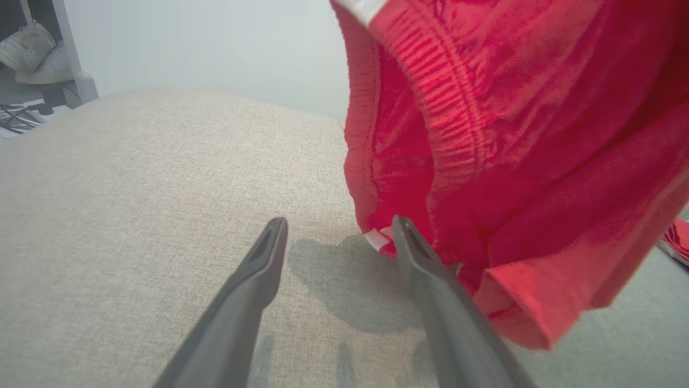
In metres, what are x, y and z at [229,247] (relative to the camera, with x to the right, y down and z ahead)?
(-0.082, 0.030, 0.189)

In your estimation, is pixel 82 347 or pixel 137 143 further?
pixel 137 143

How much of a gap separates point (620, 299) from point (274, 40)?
72.0cm

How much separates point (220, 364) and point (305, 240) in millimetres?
153

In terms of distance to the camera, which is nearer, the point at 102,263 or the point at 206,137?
the point at 102,263

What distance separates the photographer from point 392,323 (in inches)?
6.96

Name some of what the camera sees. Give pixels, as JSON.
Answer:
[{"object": "hanging garment", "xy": [511, 151]}]

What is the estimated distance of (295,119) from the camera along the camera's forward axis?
379 mm

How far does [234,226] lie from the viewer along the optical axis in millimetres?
203

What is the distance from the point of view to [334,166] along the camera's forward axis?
0.294 meters

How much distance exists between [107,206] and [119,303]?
86 millimetres

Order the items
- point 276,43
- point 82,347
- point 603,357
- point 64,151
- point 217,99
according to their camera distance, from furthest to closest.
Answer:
point 276,43
point 217,99
point 64,151
point 603,357
point 82,347

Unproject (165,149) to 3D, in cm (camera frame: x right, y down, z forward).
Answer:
(-17.6, -5.6, 25.7)

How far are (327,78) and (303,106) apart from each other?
92 millimetres

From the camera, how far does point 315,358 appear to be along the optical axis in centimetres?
15.3

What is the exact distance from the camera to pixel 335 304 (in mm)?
177

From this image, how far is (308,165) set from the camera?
0.285m

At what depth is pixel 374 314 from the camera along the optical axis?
7.02 inches
